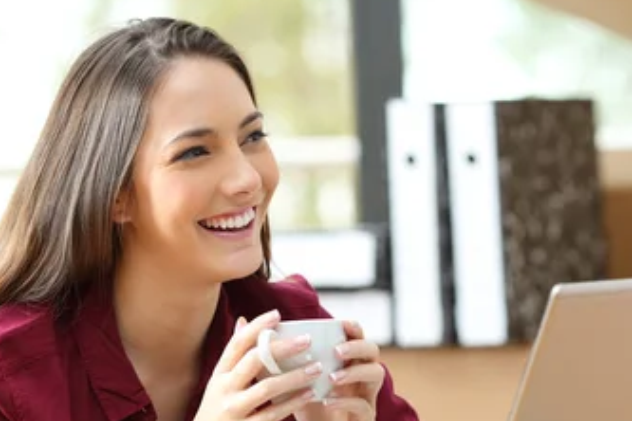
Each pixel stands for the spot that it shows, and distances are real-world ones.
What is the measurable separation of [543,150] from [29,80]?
6.62 ft

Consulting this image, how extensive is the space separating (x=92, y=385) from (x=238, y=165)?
22cm

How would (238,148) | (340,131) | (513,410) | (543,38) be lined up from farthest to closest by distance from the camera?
(340,131)
(543,38)
(238,148)
(513,410)

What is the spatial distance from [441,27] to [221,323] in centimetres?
342

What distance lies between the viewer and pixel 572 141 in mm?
4485

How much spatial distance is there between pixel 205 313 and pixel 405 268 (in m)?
1.66

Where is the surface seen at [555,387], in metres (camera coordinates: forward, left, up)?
(1.91, -0.14, -0.10)

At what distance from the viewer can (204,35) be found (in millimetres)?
2811

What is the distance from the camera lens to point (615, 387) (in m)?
1.99

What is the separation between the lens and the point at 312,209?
6.95 m

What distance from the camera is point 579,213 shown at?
176 inches

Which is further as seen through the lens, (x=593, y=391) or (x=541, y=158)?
(x=541, y=158)

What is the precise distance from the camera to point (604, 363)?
195cm

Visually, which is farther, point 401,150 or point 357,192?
point 357,192

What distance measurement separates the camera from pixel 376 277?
16.1ft

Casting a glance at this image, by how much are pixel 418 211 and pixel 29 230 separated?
5.88ft

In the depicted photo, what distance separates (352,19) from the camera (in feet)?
17.1

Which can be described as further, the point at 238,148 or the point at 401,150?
the point at 401,150

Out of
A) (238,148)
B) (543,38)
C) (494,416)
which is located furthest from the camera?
(543,38)

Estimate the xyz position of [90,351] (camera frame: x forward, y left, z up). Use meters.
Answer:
(2.68, 0.19, -0.12)

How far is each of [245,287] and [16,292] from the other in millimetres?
315

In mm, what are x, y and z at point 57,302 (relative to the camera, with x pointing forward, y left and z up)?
(2711, 216, -77)

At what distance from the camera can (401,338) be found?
441 centimetres
